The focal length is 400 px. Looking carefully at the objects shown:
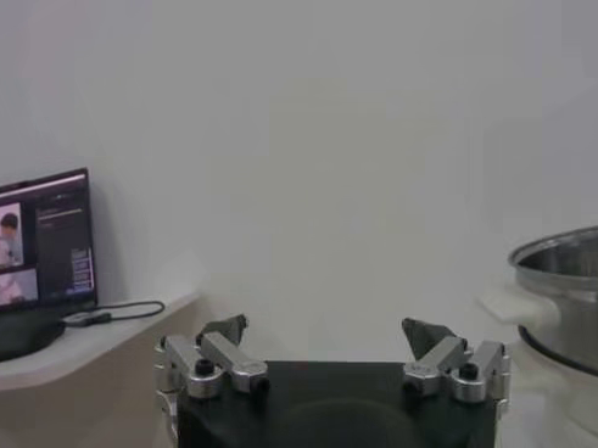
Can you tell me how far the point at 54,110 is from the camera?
80.4 cm

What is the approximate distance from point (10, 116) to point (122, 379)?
0.579m

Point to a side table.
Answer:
(101,341)

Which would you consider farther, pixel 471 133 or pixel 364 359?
pixel 364 359

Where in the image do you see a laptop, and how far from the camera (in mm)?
(14, 246), 783 mm

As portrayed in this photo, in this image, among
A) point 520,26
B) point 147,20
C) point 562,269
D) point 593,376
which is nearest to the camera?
point 593,376

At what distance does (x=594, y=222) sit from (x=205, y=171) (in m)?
0.644

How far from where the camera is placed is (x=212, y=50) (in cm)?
72.5

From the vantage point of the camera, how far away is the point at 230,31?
0.716 metres

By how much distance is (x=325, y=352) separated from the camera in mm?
703

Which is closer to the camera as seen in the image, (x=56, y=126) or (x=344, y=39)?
(x=344, y=39)

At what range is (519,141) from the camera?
612mm

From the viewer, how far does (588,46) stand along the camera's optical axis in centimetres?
58.2

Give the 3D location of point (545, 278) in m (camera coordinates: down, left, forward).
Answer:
(0.044, -0.198, 0.315)

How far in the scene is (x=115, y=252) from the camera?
78.4cm

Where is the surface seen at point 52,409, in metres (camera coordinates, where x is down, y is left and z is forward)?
(0.383, 0.507, 0.831)

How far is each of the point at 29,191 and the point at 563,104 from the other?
0.950 m

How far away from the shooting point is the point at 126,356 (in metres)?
0.788

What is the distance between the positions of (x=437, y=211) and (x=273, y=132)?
31.0cm
